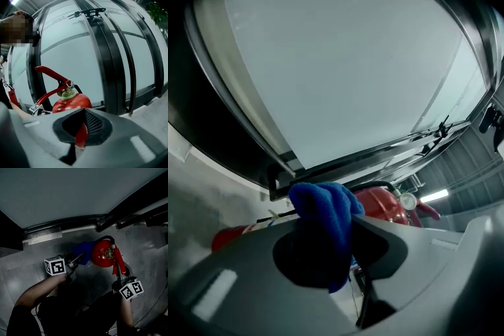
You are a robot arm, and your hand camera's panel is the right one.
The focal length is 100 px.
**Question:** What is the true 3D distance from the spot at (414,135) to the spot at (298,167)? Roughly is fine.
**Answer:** 68 cm

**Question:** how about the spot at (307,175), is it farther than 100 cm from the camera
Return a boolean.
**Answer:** false

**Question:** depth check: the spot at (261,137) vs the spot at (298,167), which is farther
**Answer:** the spot at (298,167)

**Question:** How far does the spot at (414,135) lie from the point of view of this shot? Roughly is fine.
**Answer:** 50 cm

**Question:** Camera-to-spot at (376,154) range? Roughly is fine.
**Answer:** 43 cm

